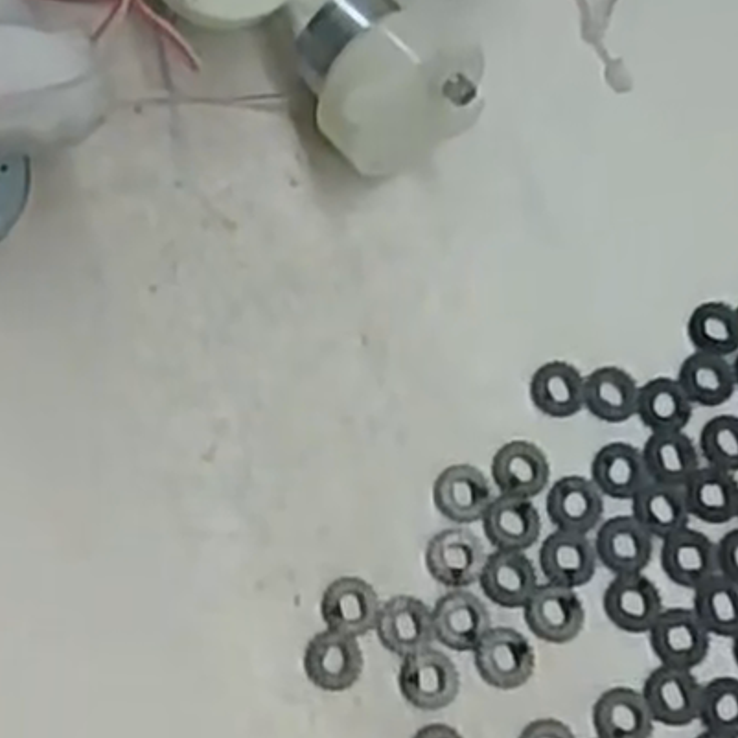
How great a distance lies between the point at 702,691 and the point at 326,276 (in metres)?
0.103

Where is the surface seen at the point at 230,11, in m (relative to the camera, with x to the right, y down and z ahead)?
(-0.026, -0.069, 0.266)

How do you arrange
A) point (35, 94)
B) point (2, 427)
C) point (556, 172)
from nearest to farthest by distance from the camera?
point (35, 94) → point (2, 427) → point (556, 172)

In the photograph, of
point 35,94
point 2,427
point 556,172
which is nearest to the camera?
point 35,94

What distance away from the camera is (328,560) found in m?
0.270

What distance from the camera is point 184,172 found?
0.920 ft

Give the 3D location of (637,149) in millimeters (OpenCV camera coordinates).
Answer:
(54, -45, 294)

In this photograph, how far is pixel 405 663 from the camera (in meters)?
0.269

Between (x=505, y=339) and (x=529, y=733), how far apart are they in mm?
73

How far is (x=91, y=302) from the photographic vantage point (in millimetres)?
267

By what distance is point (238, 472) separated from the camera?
27.1 cm

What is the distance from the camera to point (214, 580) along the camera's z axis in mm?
265

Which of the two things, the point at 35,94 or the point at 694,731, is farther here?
the point at 694,731

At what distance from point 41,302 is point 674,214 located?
0.127 m

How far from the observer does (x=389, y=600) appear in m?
0.271

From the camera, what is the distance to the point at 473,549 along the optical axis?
10.81 inches

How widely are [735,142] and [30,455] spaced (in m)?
0.155

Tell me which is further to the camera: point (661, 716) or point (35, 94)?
point (661, 716)

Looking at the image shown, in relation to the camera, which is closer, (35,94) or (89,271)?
(35,94)

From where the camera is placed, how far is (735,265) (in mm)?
292

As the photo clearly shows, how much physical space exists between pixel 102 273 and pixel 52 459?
37 mm

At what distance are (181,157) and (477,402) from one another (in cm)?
7.6

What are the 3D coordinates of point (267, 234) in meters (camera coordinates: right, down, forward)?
(-0.020, -0.027, 0.281)
